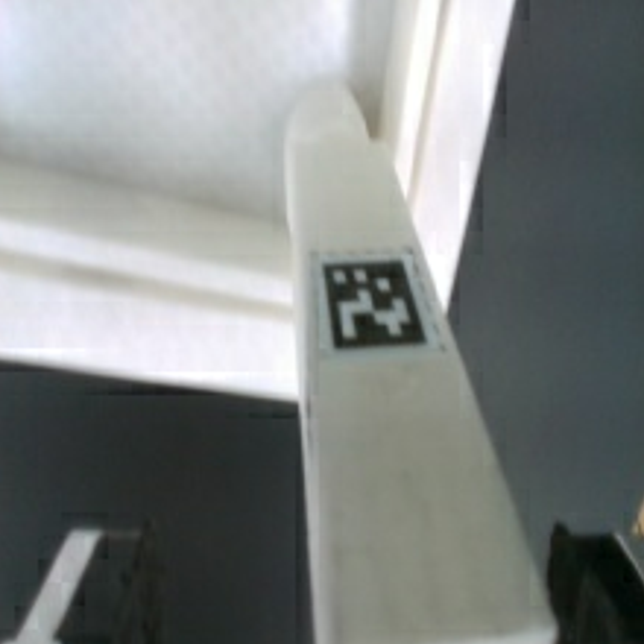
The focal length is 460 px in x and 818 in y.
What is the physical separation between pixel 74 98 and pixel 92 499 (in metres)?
0.11

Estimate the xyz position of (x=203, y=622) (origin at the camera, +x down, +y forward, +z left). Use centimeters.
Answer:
(9.4, 25.9, 6.6)

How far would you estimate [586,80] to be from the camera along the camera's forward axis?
0.19m

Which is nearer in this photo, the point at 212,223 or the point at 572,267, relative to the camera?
the point at 212,223

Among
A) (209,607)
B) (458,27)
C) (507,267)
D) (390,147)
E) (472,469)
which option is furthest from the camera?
(209,607)

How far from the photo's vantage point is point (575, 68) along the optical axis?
7.28 inches

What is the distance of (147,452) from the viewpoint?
0.22 meters

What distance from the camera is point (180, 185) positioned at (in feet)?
0.59

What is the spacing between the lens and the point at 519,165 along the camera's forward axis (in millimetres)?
196

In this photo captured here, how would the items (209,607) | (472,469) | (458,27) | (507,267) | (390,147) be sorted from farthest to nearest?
(209,607)
(507,267)
(390,147)
(458,27)
(472,469)

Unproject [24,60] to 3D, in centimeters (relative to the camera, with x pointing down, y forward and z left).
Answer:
(-5.1, 16.1, 10.3)

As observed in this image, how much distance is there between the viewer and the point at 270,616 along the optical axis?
264mm

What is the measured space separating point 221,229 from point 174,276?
0.87 inches

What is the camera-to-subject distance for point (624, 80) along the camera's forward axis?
7.45 inches

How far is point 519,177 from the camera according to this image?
0.648 feet

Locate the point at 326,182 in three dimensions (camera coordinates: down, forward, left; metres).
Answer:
(-0.023, 0.134, -0.001)

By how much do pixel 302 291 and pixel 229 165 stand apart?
83mm

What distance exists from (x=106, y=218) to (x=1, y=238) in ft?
0.10

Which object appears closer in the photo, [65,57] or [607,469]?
[65,57]

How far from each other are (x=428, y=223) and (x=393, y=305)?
70 mm

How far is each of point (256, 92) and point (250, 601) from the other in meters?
0.16

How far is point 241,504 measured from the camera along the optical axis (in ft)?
0.78

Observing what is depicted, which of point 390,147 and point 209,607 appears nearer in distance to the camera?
point 390,147
